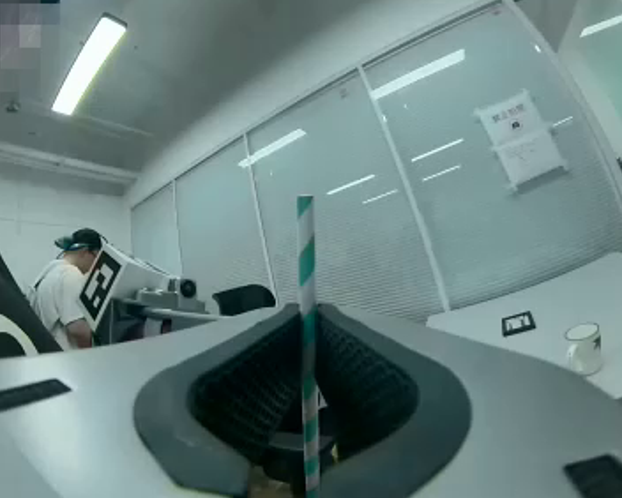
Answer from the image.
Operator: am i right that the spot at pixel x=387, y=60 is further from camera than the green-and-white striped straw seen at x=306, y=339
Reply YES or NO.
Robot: YES
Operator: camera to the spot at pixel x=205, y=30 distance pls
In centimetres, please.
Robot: roughly 192.1 centimetres
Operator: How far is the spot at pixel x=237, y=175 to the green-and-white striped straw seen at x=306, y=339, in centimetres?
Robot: roughly 217.6 centimetres
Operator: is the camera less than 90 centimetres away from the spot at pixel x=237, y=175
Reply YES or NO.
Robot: NO
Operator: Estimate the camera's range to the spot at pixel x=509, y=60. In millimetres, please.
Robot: roughly 1071 millimetres
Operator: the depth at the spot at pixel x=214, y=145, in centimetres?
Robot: roughly 223.0 centimetres
